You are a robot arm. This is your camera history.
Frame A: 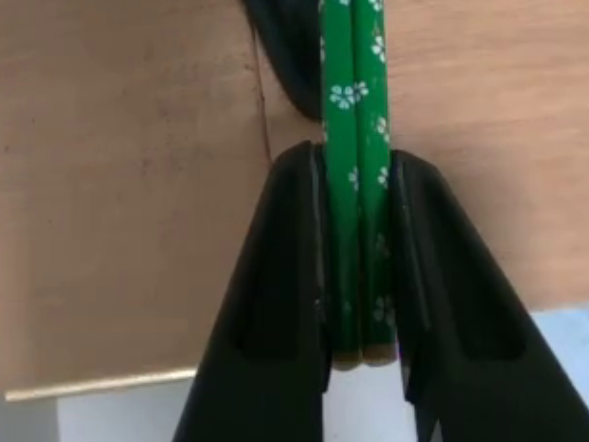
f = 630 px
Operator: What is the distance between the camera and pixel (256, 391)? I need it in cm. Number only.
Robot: 7.8
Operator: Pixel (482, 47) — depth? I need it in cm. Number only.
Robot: 15.3
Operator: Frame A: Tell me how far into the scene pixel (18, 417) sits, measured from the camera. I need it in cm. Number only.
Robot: 46.5
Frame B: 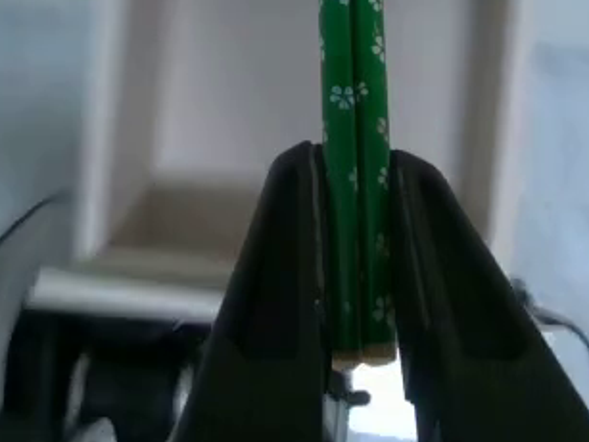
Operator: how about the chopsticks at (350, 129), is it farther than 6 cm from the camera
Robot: Yes
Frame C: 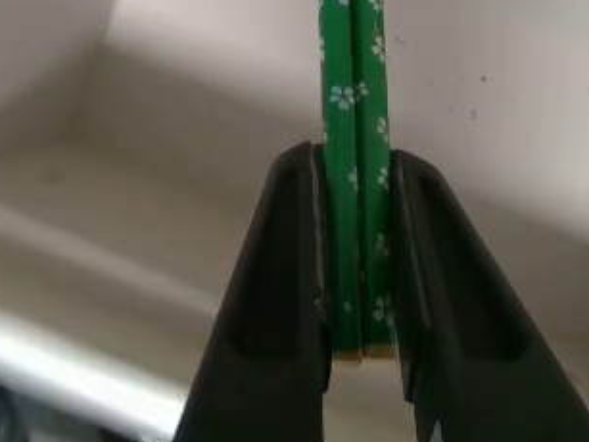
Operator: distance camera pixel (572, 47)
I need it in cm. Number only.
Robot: 32.7
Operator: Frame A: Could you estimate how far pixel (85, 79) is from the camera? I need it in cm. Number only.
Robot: 15.7
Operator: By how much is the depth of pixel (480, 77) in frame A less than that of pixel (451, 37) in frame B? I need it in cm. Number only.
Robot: 48.8
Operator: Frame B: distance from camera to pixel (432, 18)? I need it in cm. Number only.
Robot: 64.1
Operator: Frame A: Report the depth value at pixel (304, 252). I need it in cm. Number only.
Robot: 9.7
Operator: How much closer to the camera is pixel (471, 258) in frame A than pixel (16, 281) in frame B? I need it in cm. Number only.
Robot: 75.5
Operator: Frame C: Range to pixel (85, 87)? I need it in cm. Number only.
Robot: 34.8
